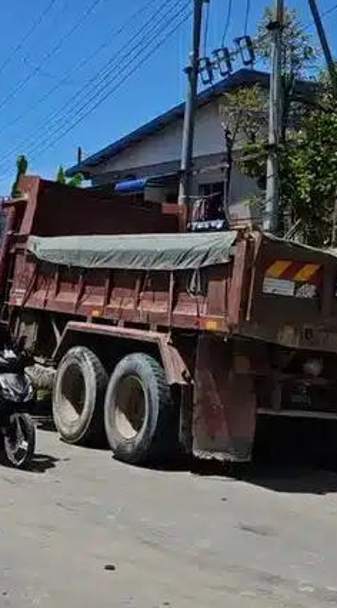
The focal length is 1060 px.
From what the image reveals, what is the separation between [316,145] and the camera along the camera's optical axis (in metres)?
18.9

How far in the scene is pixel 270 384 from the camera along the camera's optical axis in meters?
10.2

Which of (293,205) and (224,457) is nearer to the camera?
(224,457)

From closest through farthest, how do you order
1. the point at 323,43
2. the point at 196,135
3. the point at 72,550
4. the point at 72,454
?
the point at 72,550
the point at 72,454
the point at 323,43
the point at 196,135

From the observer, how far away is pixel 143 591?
614 cm

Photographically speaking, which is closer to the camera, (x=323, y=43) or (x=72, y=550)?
(x=72, y=550)

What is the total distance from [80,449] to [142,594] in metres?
5.77

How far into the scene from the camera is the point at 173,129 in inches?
1256

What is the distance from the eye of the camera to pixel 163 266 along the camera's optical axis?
1064cm

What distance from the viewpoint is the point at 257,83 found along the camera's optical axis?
90.4 ft

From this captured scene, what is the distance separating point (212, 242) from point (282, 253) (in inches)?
27.9

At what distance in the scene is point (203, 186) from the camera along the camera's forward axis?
29944 mm

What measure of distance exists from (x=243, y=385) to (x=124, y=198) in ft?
17.8

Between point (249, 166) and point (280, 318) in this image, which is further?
point (249, 166)

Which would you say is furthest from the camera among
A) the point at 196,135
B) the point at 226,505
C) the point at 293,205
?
the point at 196,135

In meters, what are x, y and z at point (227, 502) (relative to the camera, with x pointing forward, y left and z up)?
(9.00, -0.51, -1.69)

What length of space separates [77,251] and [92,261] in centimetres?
41

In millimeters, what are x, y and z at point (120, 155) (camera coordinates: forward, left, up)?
(34245, 1551, 4798)

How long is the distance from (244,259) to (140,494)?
2257mm

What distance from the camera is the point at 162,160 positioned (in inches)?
1269

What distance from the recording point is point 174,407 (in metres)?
10.5

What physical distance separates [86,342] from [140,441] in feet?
7.02

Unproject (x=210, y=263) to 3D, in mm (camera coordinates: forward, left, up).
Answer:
(9846, -390, 371)
